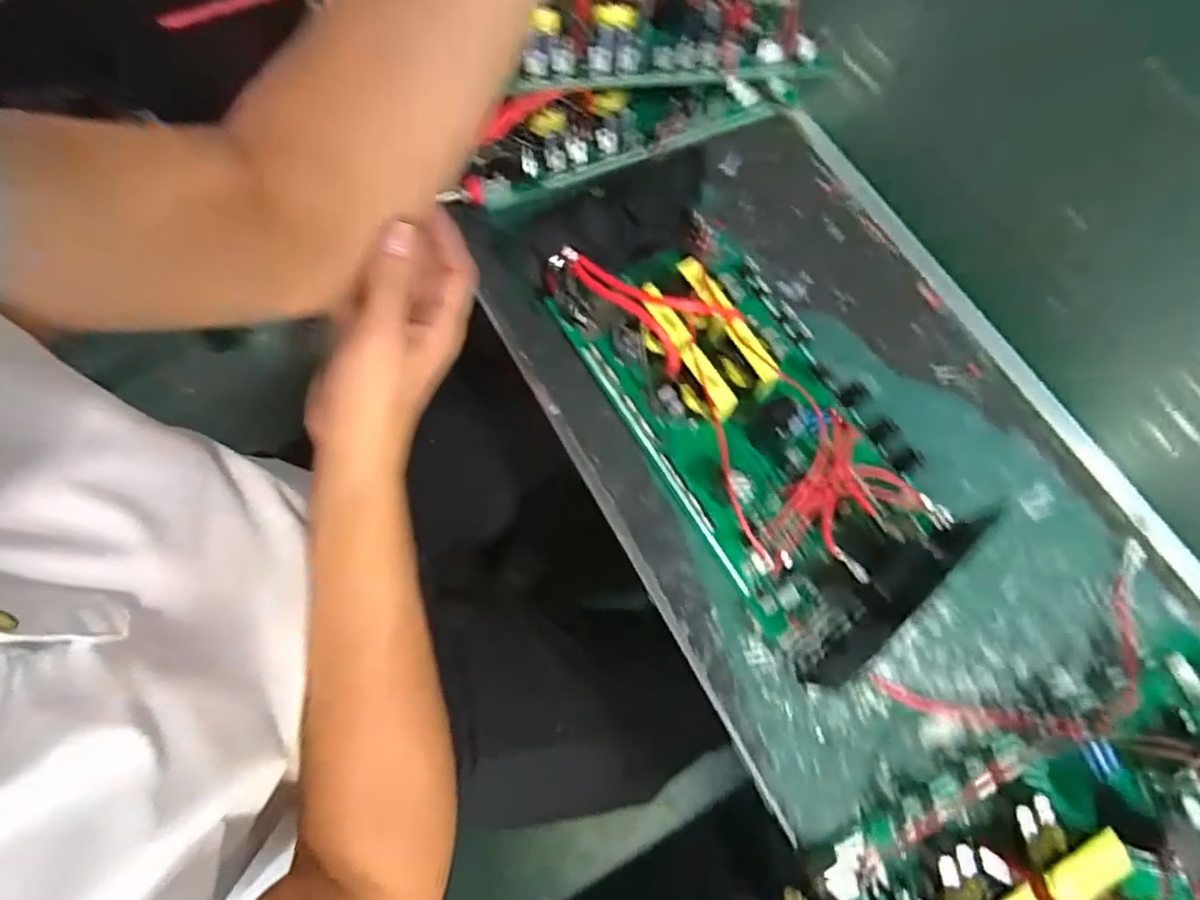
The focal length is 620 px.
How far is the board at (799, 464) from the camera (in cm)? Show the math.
Opposite edges: (554, 250), (918, 611)
Physical size ~ 30.7 cm
Size in the image = sqrt((918 - 554)**2 + (611 - 250)**2) = 513 px
Distance = focal length * physical size / size in the image = 620 * 30.7 / 513 = 37.1 cm
